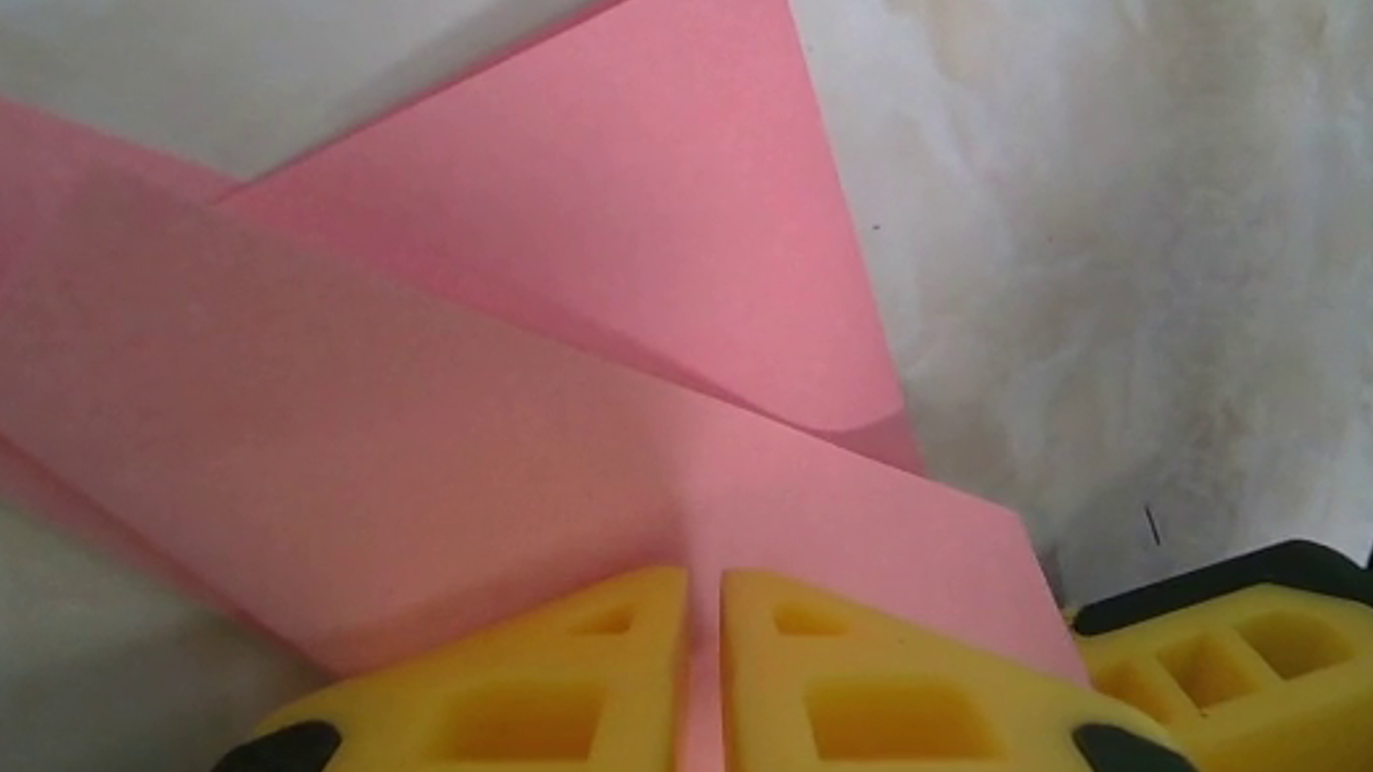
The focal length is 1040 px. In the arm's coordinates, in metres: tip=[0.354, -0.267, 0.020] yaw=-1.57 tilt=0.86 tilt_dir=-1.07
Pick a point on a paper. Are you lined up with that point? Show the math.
Paper: at (531, 309)
Going straight down, the gripper lands at: (666, 599)
Gap right in the picture ~ -0.015 m
Gap up in the picture ~ 0.029 m
Picture right, in the arm's axes = (cos(yaw), sin(yaw)) = (cos(-1.57), sin(-1.57)) = (0.001, -1.000)
Picture up, in the arm's axes = (-sin(yaw), cos(yaw)) = (1.000, 0.001)
Move = gap right * picture right + gap up * picture up = -0.015 * (0.001, -1.000) + 0.029 * (1.000, 0.001) = (0.029, 0.015) m
Goal = tip + move = (0.354, -0.267) + (0.029, 0.015) = (0.383, -0.252) m
Length of the move = sqrt(0.029**2 + 0.015**2) = 0.033 m
Lined up (within 0.02 m)? 0.033 >= 0.02, so no
